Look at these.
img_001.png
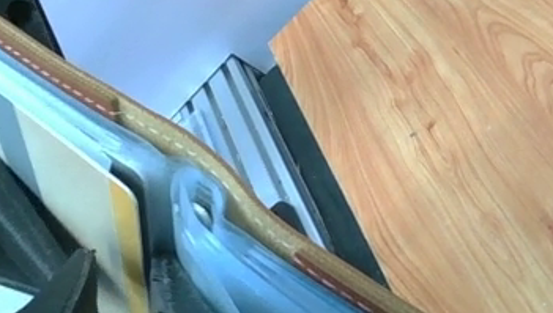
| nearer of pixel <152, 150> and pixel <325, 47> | pixel <152, 150> |
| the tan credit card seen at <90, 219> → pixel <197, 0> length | 57.2 centimetres |
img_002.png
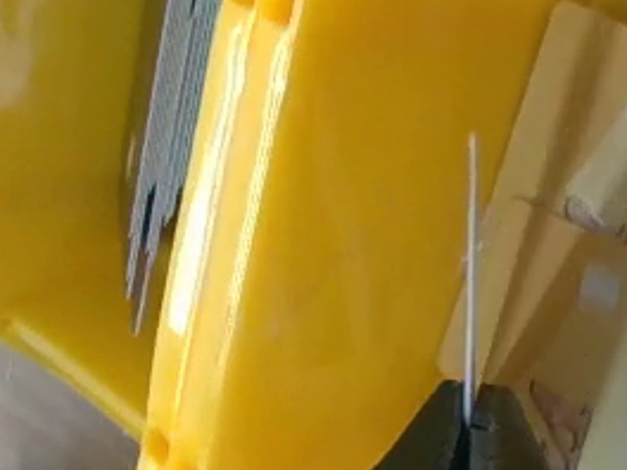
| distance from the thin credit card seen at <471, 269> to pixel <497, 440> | 10.2 centimetres |
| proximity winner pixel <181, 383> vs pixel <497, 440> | pixel <497, 440> |
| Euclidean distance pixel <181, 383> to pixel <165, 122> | 8.0 centimetres |
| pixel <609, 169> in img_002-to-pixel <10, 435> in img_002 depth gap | 21.8 centimetres |
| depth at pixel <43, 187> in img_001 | 15.2 centimetres |
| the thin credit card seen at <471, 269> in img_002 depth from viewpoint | 21.3 centimetres |
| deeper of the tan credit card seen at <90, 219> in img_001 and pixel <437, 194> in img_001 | pixel <437, 194> in img_001 |
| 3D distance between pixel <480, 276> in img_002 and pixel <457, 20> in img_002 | 5.8 centimetres |
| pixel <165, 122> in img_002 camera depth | 24.9 centimetres |
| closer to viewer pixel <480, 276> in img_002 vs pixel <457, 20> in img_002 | pixel <457, 20> in img_002 |
